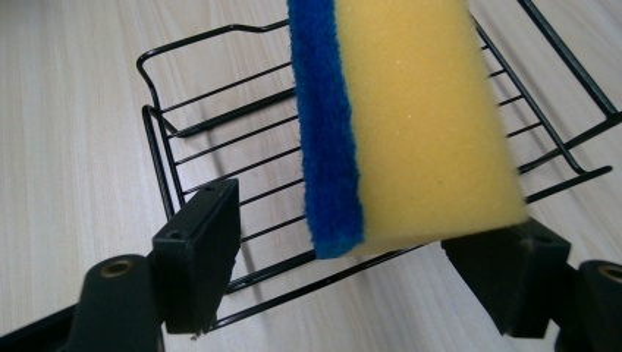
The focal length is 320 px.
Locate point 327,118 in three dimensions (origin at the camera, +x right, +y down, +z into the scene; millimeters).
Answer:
(3, -10, 56)

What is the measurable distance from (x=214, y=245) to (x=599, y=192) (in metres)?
0.223

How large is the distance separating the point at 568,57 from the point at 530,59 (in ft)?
0.285

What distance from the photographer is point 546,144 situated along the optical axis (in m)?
0.198

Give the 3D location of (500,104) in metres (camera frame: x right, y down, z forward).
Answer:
(0.117, -0.044, 0.195)

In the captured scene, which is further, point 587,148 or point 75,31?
point 75,31

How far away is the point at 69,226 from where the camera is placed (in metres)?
0.205

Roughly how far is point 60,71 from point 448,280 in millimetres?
311

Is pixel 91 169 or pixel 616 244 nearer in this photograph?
pixel 616 244

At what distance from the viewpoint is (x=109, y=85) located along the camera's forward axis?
236 millimetres

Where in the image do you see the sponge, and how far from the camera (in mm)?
[410, 116], 55 mm

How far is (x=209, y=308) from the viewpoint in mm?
77

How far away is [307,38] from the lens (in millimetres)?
62

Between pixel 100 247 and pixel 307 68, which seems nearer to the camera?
pixel 307 68

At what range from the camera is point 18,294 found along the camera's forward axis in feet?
0.639

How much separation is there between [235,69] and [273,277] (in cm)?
14.7

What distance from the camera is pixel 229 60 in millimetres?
233

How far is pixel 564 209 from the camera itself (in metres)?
0.186
